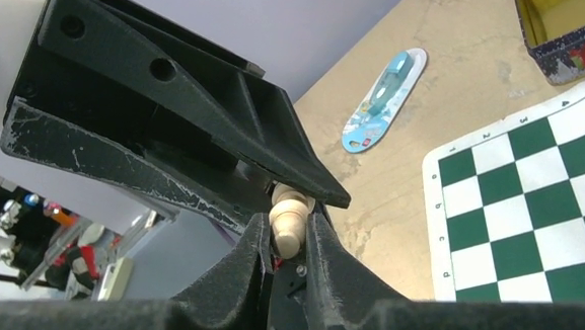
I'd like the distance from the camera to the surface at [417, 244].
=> 43.5 cm
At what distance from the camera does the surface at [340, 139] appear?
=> 62.4 cm
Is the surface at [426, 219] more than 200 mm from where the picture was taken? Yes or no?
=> yes
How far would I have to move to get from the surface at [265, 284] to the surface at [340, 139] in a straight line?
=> 53.9 cm
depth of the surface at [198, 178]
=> 16.8 cm
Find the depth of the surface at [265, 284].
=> 9.3 cm
